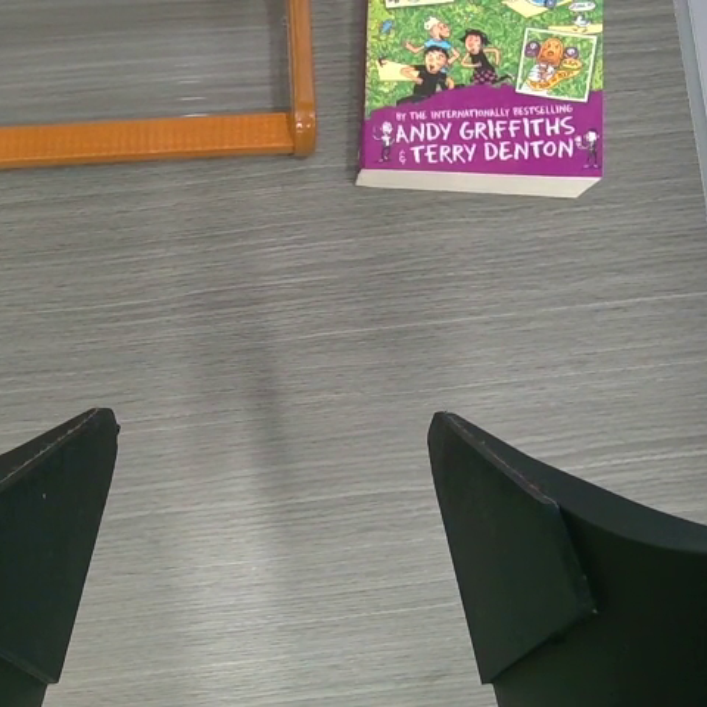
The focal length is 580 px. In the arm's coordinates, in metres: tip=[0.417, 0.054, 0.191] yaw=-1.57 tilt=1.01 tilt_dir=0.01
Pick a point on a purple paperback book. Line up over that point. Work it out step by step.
Purple paperback book: pixel (485, 89)
Spot straight below the gripper: (278, 426)
Error right in the image ~ 0.112 m
Error up in the image ~ 0.182 m
Image right, in the arm's axes = (cos(yaw), sin(yaw)) = (cos(-1.57), sin(-1.57)) = (0.001, -1.000)
Image up, in the arm's axes = (-sin(yaw), cos(yaw)) = (1.000, 0.001)
Move = error right * image right + error up * image up = 0.112 * (0.001, -1.000) + 0.182 * (1.000, 0.001) = (0.182, -0.112) m
New position = tip + move = (0.417, 0.054) + (0.182, -0.112) = (0.599, -0.058) m
Length of the move = sqrt(0.182**2 + (-0.112)**2) = 0.214 m
Already lined up (within 0.02 m)? 0.214 >= 0.02, so no
